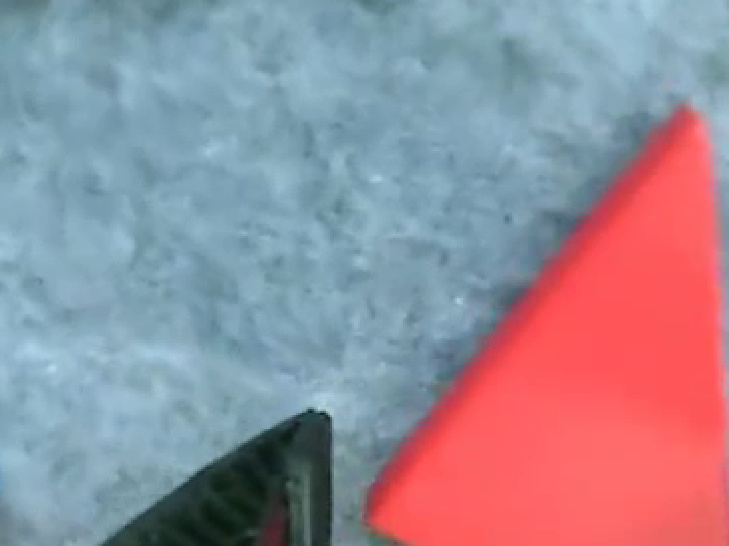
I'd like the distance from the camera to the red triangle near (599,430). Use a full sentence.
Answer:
Along the camera's viewing axis, the red triangle near (599,430) is 11.2cm out.
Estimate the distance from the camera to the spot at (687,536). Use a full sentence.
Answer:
The camera's distance to the spot at (687,536) comes out to 11.9cm.
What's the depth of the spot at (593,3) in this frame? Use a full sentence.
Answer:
The camera is separated from the spot at (593,3) by 10.2cm.
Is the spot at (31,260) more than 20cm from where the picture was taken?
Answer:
no
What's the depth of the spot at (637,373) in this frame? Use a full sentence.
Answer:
Along the camera's viewing axis, the spot at (637,373) is 10.9cm out.
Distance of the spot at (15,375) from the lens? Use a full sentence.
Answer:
The distance between the lens and the spot at (15,375) is 12.5cm.
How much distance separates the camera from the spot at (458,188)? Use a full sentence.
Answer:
The estimated depth of the spot at (458,188) from the camera is 11.2cm.
